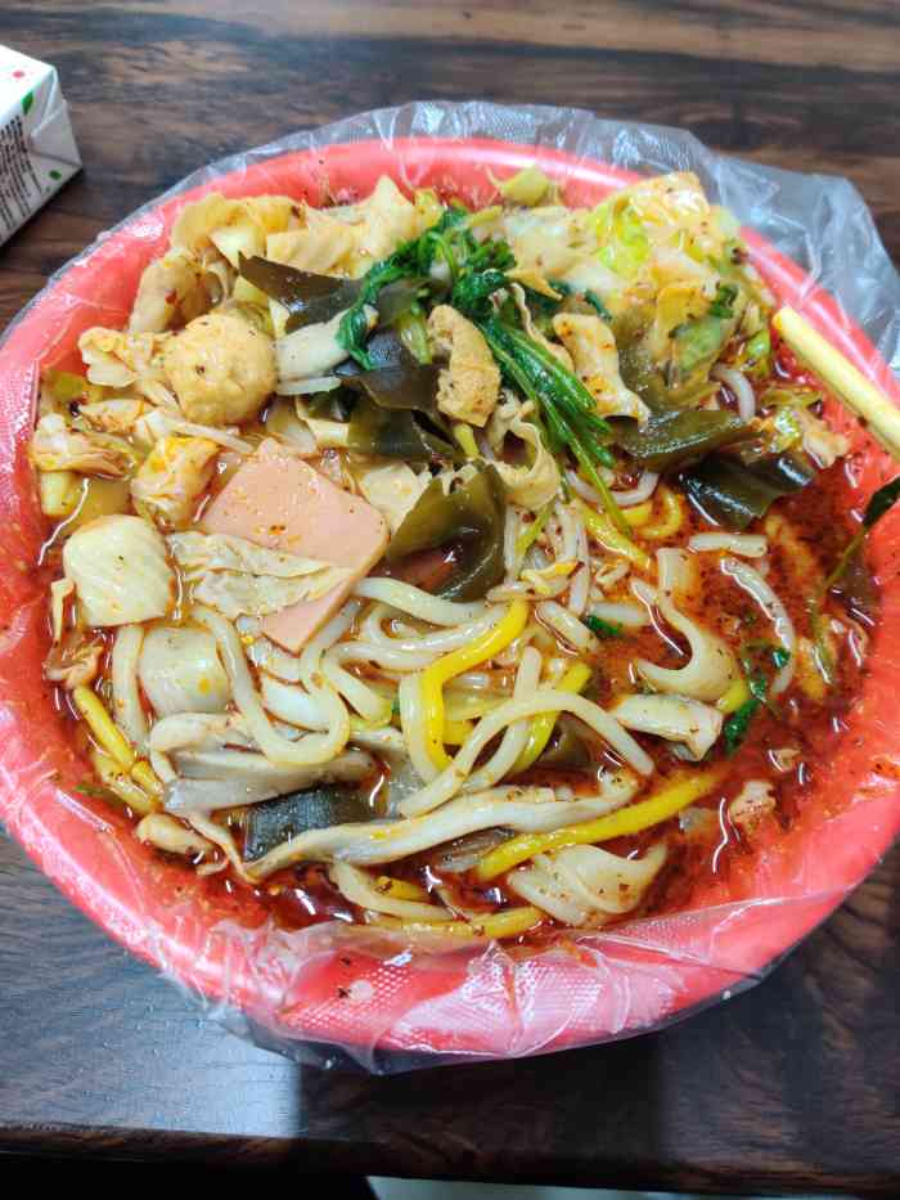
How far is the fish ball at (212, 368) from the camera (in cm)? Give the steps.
Endpoints: (219, 310), (219, 427)
Actual span ≈ 3.0 cm
Apparent span = 427 - 310 = 117 px
Focal length ≈ 930 px
Distance = focal length × actual span / apparent span = 930 × 3.0 / 117 = 23.8 cm
